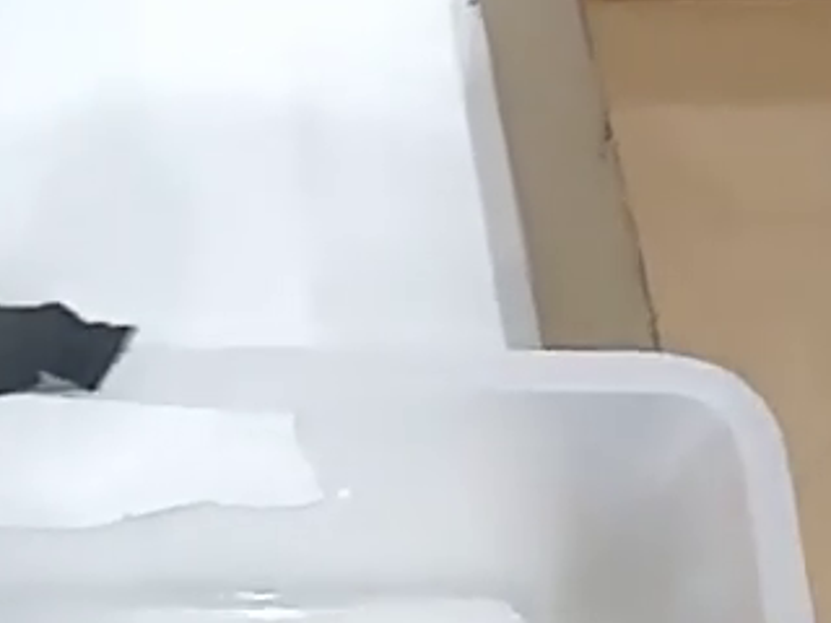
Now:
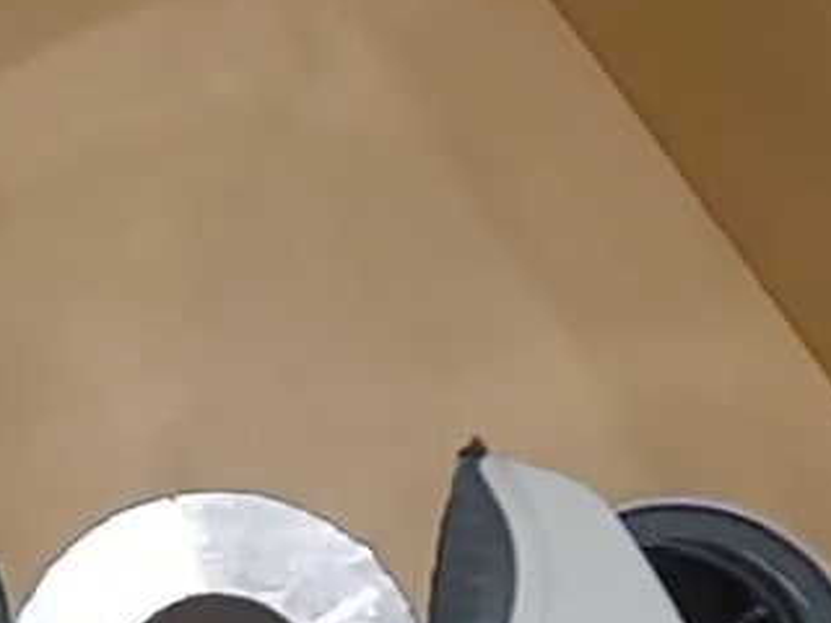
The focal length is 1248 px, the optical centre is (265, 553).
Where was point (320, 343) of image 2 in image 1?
out of view
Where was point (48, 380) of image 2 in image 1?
[749, 361]
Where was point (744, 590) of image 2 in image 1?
out of view
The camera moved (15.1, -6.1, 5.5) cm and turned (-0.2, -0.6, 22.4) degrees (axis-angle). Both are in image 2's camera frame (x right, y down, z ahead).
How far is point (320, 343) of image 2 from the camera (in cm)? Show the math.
Same point in image 1: out of view, so can't triangulate
Depth ~ 27.1 cm
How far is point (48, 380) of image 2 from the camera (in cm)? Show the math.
Same point in image 1: (749, 361)
Lens distortion: too large to triangulate
Depth ~ 27.2 cm
